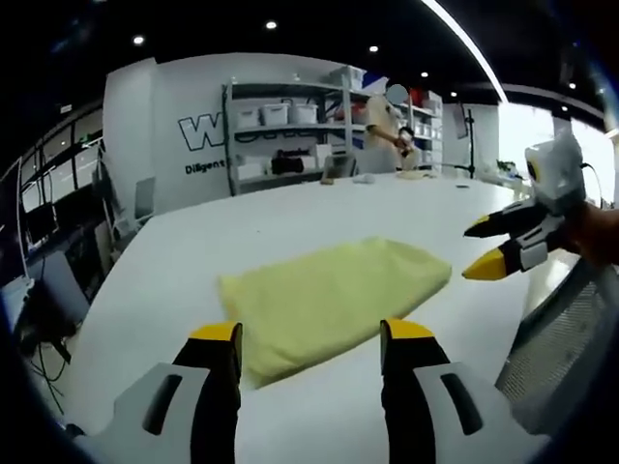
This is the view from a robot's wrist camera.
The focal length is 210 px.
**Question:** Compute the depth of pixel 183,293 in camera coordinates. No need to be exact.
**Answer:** about 306 mm

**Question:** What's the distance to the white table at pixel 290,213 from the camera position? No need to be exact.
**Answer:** about 695 mm

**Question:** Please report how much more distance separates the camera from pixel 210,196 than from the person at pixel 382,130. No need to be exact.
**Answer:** about 935 mm

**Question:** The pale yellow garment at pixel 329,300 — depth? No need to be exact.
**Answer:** about 284 mm

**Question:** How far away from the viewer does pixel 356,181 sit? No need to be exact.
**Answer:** about 1169 mm

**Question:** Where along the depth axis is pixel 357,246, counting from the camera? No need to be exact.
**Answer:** about 432 mm

